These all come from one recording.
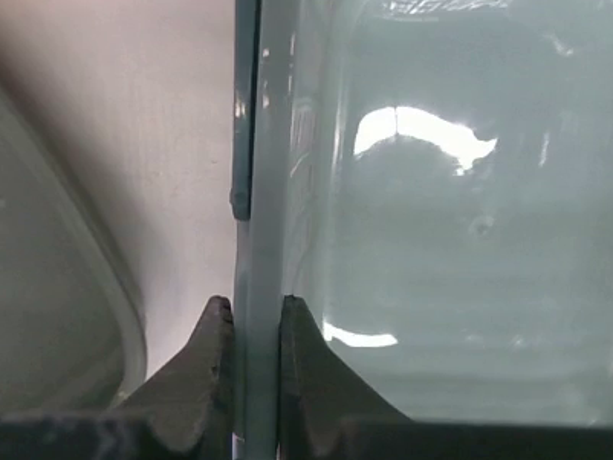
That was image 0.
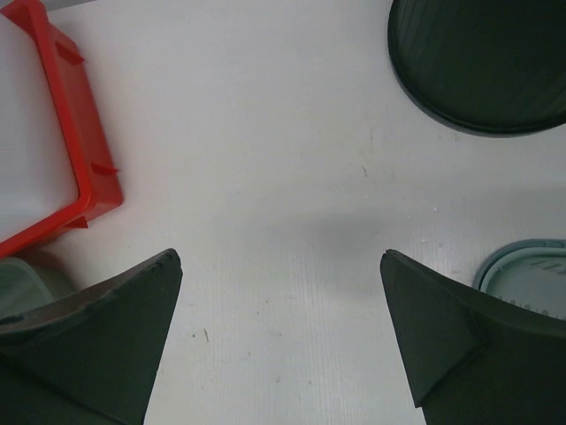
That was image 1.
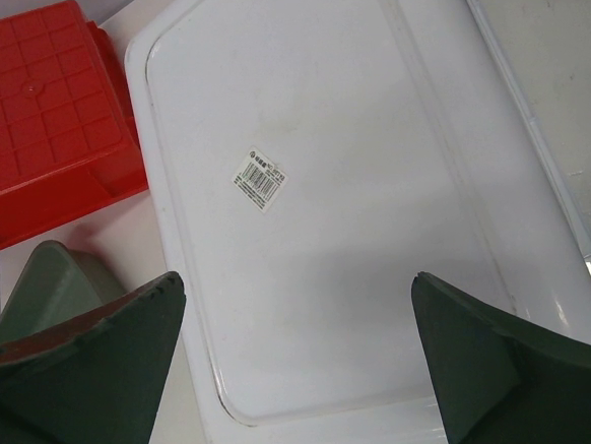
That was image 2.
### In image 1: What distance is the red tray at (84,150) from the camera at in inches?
15.3 inches.

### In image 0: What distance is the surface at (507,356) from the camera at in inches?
11.5 inches.

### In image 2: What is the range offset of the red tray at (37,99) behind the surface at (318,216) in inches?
9.5 inches.

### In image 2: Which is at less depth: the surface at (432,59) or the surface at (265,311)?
The surface at (432,59).

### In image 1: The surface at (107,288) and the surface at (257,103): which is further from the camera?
The surface at (257,103).

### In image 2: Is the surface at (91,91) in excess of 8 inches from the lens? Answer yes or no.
Yes.

